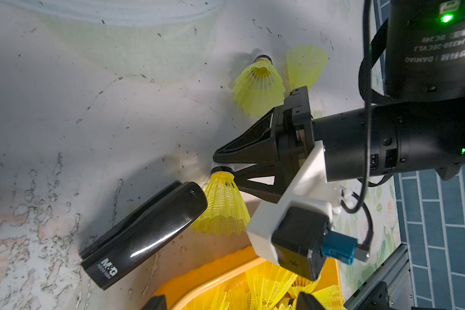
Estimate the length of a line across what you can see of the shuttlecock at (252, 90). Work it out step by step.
Actual size ≈ 6.5 cm
Endpoints: (235, 101), (279, 74)
Size in pixels = √((279 - 235)² + (101 - 74)²) = 52 px
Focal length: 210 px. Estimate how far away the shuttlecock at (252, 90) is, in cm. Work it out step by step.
Depth = focal length · actual size / size in pixels = 210 · 6.5 / 52 = 26.2 cm
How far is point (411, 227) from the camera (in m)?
0.619
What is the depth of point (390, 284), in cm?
53.5
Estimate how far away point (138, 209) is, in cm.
18.9
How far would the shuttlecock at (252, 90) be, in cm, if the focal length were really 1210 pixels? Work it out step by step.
Depth = focal length · actual size / size in pixels = 1210 · 6.5 / 52 = 151.2 cm
